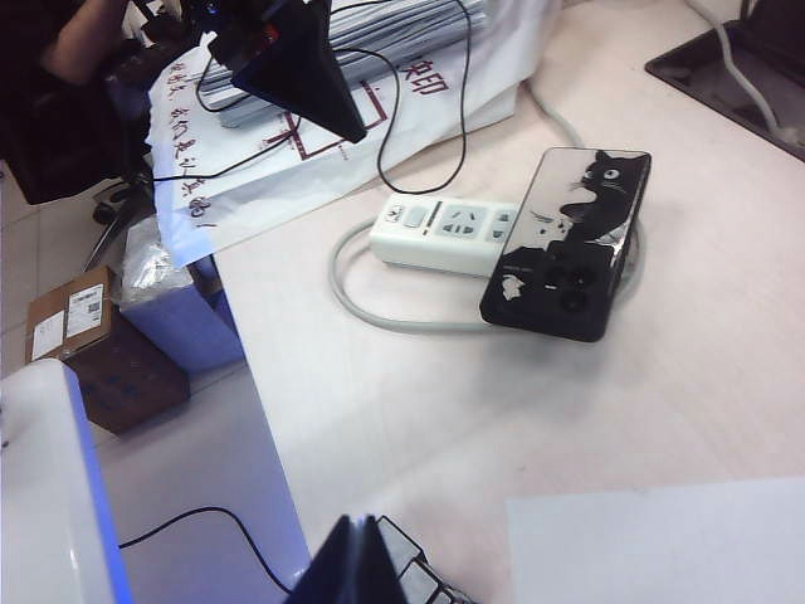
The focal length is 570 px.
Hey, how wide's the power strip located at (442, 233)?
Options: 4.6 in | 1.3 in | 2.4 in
2.4 in
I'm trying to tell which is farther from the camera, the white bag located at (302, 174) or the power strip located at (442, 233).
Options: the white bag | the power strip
the white bag
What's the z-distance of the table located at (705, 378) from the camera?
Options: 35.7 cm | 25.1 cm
35.7 cm
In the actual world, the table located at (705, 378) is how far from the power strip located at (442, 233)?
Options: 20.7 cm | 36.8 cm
20.7 cm
